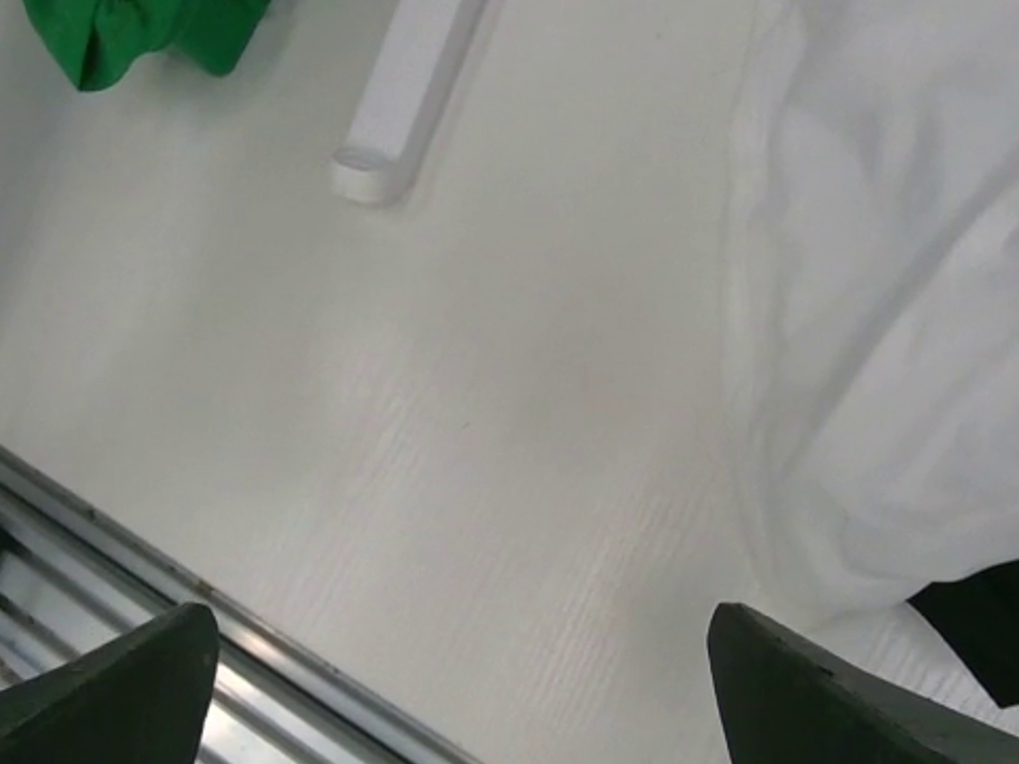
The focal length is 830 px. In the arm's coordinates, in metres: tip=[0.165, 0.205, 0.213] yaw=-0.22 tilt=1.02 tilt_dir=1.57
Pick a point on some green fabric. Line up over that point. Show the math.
Green fabric: pixel (94, 30)
Spot straight below the gripper: (624, 607)
Error right in the image ~ -0.226 m
Error up in the image ~ 0.255 m
Image right, in the arm's axes = (cos(yaw), sin(yaw)) = (cos(-0.22), sin(-0.22)) = (0.976, -0.218)
Image up, in the arm's axes = (-sin(yaw), cos(yaw)) = (0.218, 0.976)
Move = error right * image right + error up * image up = -0.226 * (0.976, -0.218) + 0.255 * (0.218, 0.976) = (-0.165, 0.298) m
Target = tip + move = (0.165, 0.205) + (-0.165, 0.298) = (0.000, 0.503) m
Length of the move = sqrt((-0.165)**2 + 0.298**2) = 0.341 m
Lined up before the move (within 0.02 m)? 0.341 >= 0.02, so no
